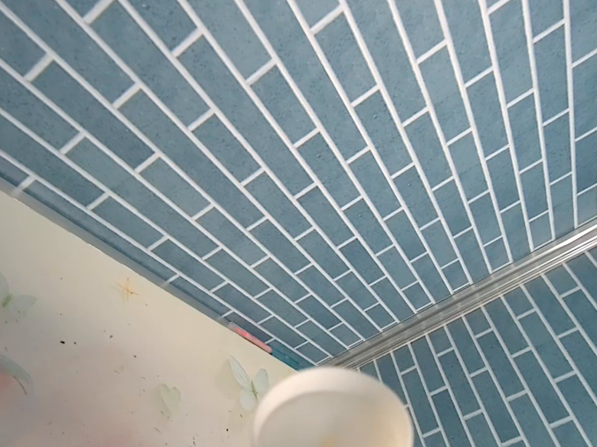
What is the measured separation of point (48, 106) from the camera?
44.9 cm

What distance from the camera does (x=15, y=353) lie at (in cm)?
36.4

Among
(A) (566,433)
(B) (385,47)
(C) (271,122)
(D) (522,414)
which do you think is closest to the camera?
(B) (385,47)

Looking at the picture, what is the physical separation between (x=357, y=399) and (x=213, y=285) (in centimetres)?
61.9

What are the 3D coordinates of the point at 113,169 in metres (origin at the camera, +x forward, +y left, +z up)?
(0.505, 0.213, 0.054)

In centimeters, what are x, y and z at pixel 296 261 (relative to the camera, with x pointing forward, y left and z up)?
(65.8, 0.3, -6.2)

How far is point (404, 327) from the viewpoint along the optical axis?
826 millimetres

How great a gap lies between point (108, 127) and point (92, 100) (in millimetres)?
29

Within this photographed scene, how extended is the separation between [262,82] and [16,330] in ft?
1.07

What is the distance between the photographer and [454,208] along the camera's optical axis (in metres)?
0.65

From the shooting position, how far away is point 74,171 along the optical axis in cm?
49.8

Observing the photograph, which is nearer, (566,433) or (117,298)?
(117,298)

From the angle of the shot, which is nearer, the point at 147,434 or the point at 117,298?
the point at 147,434

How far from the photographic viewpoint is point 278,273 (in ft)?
2.19

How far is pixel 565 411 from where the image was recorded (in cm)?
61.7

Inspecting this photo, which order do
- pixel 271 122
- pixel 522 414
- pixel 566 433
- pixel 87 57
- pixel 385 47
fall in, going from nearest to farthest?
1. pixel 87 57
2. pixel 385 47
3. pixel 271 122
4. pixel 566 433
5. pixel 522 414

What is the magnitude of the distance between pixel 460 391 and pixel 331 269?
0.33 metres

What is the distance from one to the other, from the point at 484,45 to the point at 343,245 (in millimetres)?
310

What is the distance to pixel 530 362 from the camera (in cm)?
68.3

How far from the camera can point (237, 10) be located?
1.394 feet

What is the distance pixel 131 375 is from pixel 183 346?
0.10 metres

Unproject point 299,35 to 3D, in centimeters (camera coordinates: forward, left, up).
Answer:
(44.7, -0.2, 17.2)

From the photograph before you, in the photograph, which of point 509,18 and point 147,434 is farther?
point 509,18
